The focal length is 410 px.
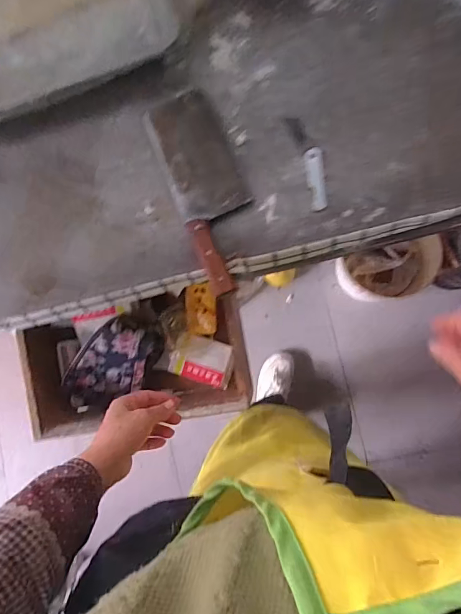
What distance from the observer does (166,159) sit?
0.59 m

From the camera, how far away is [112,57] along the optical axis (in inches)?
23.27

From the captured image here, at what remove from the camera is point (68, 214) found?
61.6 centimetres

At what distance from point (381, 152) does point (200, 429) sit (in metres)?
1.11

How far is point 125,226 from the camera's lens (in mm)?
599

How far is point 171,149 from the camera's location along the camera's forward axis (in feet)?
1.95

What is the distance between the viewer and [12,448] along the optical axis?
4.973 feet

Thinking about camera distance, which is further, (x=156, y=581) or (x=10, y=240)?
(x=10, y=240)

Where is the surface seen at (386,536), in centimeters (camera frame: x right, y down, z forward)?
(8.3, 12.1, 21.9)

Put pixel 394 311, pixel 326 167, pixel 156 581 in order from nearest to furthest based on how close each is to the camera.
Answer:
pixel 156 581 → pixel 326 167 → pixel 394 311

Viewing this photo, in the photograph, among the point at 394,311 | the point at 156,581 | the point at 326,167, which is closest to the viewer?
the point at 156,581

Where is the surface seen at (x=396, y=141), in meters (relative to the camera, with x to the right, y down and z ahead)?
(0.225, -0.225, 0.560)

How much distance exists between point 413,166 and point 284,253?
0.673 feet

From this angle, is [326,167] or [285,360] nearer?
[326,167]

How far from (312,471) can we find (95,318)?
432mm

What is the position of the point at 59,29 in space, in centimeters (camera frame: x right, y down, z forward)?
(-26.1, -42.4, 63.3)

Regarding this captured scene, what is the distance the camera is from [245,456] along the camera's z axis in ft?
2.04

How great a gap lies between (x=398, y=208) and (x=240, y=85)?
28.5cm

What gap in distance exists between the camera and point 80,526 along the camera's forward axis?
1.370 feet

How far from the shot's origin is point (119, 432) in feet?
1.56

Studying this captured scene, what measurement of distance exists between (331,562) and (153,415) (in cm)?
34.2

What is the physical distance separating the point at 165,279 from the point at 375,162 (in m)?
0.33

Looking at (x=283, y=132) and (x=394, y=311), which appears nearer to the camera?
(x=283, y=132)
